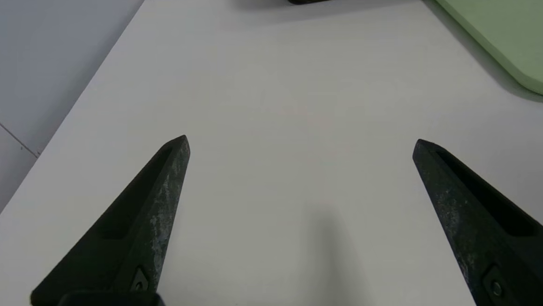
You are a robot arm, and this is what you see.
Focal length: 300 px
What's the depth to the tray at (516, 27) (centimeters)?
29.9
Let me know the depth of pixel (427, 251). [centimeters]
16.5
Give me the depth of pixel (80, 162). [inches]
10.2
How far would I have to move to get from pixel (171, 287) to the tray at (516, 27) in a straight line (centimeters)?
38.8
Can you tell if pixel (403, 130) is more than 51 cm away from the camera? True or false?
False
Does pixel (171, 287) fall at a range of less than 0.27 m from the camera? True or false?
True
